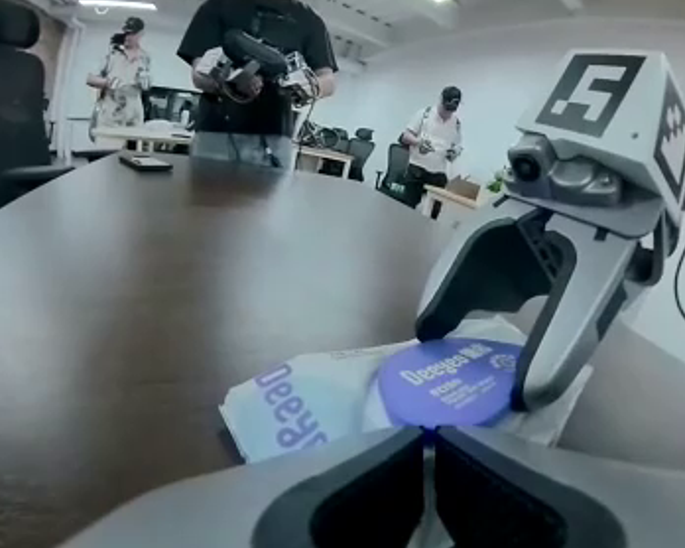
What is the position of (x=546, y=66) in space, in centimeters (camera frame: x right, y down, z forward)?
(171.6, -195.3, 194.9)

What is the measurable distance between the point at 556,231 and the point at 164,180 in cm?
64.3

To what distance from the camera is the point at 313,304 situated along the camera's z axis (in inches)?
10.06

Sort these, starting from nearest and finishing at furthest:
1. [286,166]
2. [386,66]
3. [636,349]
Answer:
[636,349] < [286,166] < [386,66]

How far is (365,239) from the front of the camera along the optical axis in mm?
470

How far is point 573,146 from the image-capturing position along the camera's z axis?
0.360 ft

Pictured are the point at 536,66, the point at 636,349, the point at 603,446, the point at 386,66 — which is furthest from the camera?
the point at 386,66

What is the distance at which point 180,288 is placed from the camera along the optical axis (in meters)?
0.234

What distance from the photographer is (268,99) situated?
915 mm

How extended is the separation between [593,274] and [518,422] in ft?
0.252

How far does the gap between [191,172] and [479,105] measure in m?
3.105

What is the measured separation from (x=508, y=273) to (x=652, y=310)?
6.884ft

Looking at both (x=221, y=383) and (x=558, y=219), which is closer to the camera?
(x=558, y=219)

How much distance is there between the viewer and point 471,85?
276.2cm

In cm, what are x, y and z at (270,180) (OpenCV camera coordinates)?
(-19.0, -23.8, 77.3)

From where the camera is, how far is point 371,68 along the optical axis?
4.612m

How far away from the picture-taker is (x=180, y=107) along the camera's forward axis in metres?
4.876

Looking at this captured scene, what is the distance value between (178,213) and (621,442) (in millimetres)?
521

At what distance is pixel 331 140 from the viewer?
415.5cm

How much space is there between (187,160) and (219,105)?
0.793 feet

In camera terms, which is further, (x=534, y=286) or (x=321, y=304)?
(x=321, y=304)

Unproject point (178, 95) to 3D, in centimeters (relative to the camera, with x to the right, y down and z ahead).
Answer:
(-321.3, -322.5, 507.0)

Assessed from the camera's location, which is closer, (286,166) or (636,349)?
(636,349)
